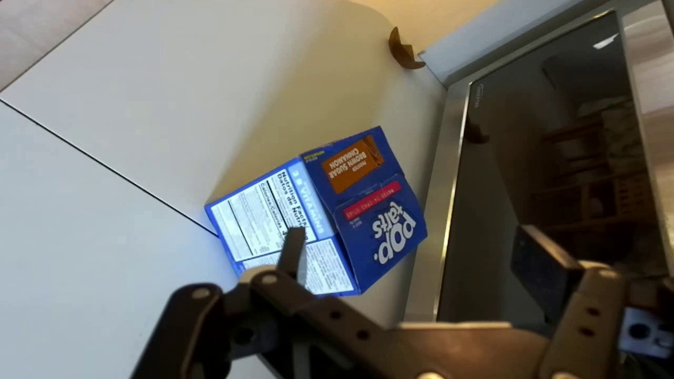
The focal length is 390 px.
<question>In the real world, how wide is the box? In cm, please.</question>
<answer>Maybe 9.2 cm.</answer>
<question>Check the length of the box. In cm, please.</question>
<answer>I'd say 16.1 cm.</answer>
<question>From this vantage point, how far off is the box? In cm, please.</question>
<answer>I'd say 24.7 cm.</answer>
